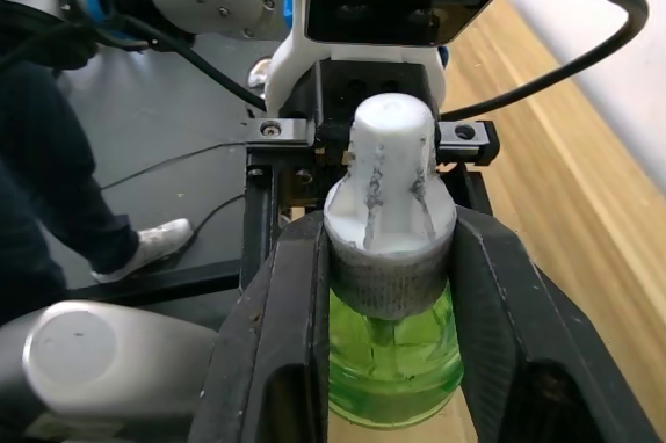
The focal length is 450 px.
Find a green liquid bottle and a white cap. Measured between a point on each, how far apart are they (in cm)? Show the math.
Green liquid bottle: at (396, 370), depth: about 10.2 cm
White cap: at (390, 213), depth: about 8.1 cm
Difference across the image: about 3.7 cm
Depth difference = 10.2 - 8.1 = 2.1 cm
Straight-line distance = sqrt(difference across the image^2 + depth difference^2) = sqrt(3.7^2 + 2.1^2) = 4.3 cm
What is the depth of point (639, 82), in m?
0.386
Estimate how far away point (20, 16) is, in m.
0.227
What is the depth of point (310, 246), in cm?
8.0
